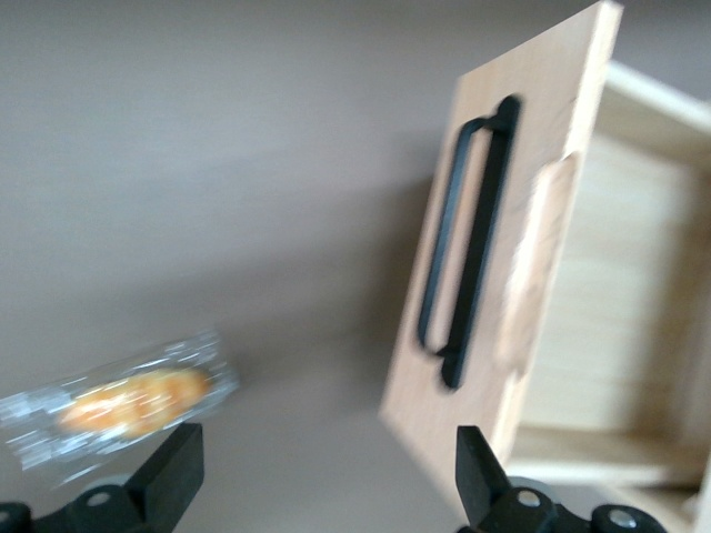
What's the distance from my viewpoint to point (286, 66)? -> Roughly 462mm from the viewpoint.
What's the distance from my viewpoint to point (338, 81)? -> Roughly 483mm from the viewpoint.
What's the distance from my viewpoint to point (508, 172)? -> Roughly 283mm from the viewpoint.
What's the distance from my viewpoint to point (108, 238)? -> Roughly 422mm from the viewpoint.
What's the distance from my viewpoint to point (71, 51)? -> Roughly 398mm from the viewpoint.
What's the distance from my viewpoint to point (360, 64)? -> Roughly 489mm from the viewpoint.
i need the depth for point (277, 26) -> It's 453mm away.
